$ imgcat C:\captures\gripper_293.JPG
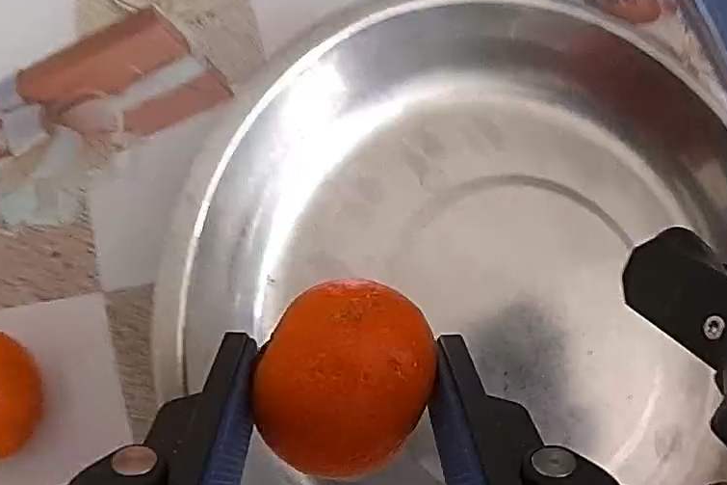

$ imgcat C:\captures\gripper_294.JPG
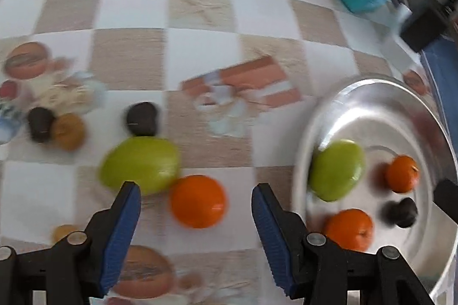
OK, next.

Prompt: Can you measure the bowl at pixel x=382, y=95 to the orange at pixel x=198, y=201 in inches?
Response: 7.9 inches

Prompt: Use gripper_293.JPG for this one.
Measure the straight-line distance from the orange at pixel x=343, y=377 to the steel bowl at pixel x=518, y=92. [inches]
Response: 5.8 inches

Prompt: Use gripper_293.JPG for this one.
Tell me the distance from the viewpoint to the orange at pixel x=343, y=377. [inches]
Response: 4.0 inches

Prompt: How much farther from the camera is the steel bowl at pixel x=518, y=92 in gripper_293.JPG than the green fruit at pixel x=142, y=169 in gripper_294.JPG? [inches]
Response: 2.3 inches

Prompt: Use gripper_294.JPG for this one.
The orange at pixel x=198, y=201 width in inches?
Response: 1.4 inches

